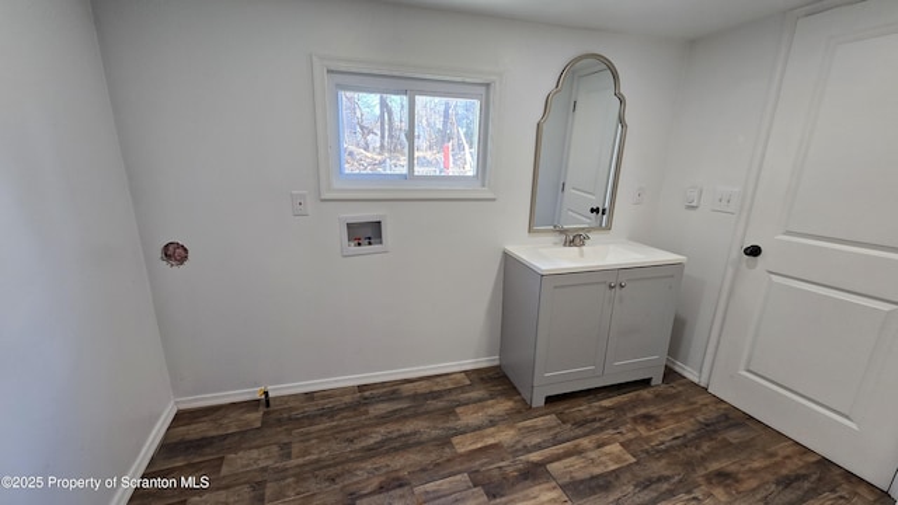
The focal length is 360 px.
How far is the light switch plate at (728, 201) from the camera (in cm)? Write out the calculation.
Opposite edges: (712, 201), (739, 200)
Actual span ≈ 15.4 cm
Span in pixels = √((739 − 712)² + (201 − 200)²) = 27 px
Distance = focal length × actual span ÷ span in pixels = 360 × 15.4 ÷ 27 = 205.3 cm
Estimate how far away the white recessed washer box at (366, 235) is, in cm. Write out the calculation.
Opposite edges: (340, 235), (387, 235)
Actual span ≈ 25.8 cm
Span in pixels = 387 − 340 = 47 px
Distance = focal length × actual span ÷ span in pixels = 360 × 25.8 ÷ 47 = 197.6 cm
